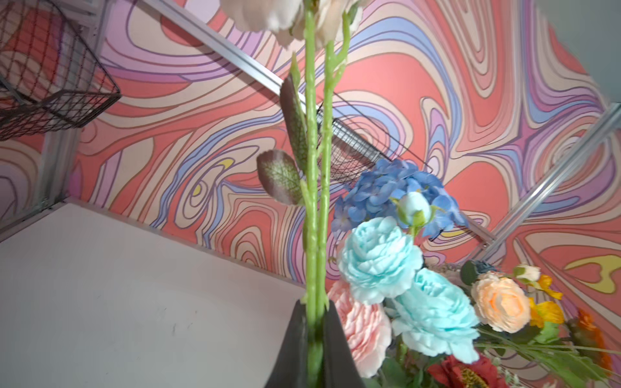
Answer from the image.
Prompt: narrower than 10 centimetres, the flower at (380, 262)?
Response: Yes

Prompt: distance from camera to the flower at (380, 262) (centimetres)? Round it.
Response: Approximately 19 centimetres

